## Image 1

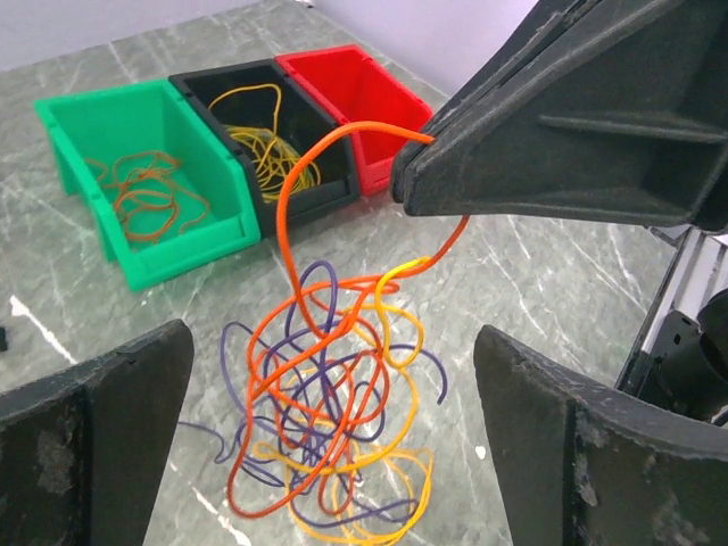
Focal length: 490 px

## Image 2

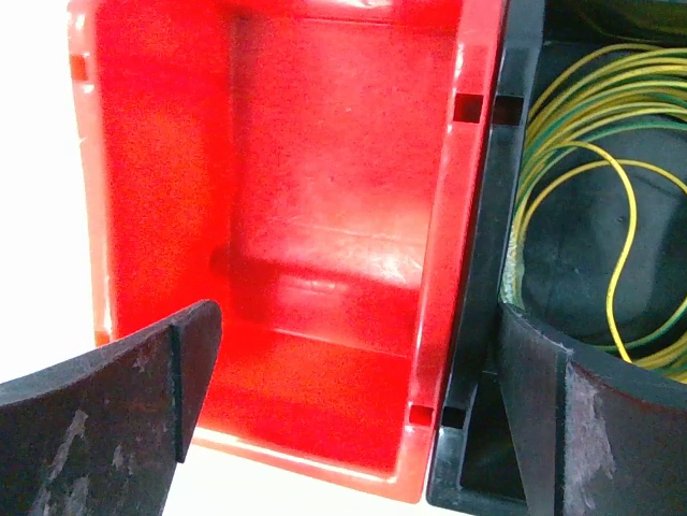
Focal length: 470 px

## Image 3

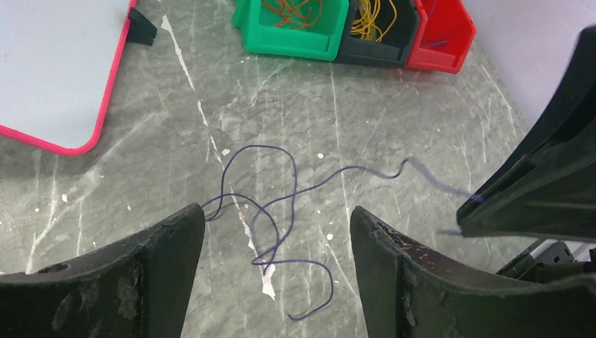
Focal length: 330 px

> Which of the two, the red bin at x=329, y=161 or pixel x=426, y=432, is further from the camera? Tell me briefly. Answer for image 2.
The red bin at x=329, y=161 is further.
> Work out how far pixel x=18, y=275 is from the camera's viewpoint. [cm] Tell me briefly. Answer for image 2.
I'd estimate 26.8 centimetres.
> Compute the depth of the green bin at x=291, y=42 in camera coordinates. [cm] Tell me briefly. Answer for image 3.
Depth: 37.6 centimetres.
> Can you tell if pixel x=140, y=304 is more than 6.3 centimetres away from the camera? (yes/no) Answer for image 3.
yes
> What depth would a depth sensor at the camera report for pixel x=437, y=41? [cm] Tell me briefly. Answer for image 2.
It's 17.2 centimetres away.
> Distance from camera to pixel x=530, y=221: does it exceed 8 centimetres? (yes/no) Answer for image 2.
yes
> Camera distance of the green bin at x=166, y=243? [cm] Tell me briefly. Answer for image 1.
Roughly 39.1 centimetres from the viewpoint.
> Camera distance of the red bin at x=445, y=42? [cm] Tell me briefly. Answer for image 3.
Roughly 52.0 centimetres from the viewpoint.
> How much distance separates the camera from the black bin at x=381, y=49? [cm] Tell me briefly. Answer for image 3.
Close to 44.2 centimetres.
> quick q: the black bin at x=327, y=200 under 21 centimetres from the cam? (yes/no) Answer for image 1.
no
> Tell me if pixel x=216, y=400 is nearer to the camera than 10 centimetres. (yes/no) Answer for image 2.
no
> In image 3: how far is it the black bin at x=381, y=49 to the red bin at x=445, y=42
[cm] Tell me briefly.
Looks like 15.0 centimetres.
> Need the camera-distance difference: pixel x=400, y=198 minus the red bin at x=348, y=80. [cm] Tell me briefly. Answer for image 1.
I'd say -48.8 centimetres.
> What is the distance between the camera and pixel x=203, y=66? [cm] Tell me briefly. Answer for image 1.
Roughly 62.5 centimetres from the viewpoint.
